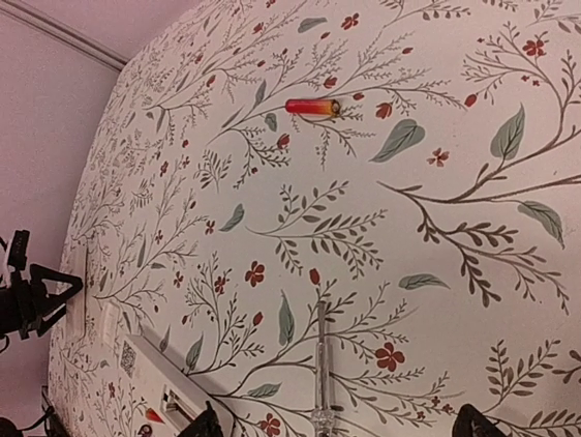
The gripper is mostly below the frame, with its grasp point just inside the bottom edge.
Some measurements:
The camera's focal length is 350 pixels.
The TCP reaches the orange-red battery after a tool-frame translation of 0.3 inches to the left, 3.0 inches up and 6.6 inches forward.
